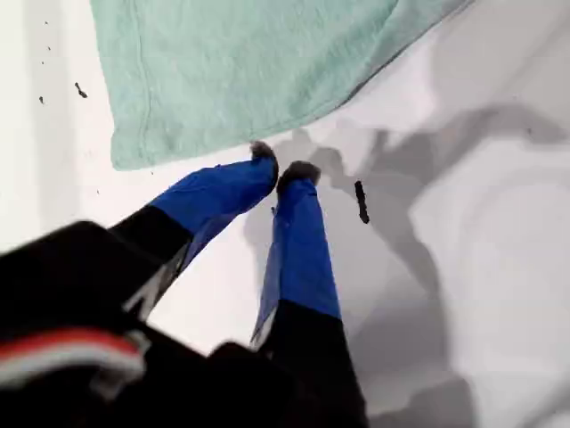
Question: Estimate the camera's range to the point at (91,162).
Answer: 26.3 centimetres

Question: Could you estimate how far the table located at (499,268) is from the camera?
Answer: 16.7 centimetres

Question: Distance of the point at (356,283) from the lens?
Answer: 19.5 centimetres

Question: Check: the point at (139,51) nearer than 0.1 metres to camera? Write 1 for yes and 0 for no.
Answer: 0

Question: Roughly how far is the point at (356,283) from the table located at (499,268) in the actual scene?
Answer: 5.8 centimetres

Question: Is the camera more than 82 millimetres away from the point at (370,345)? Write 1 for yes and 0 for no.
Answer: 1

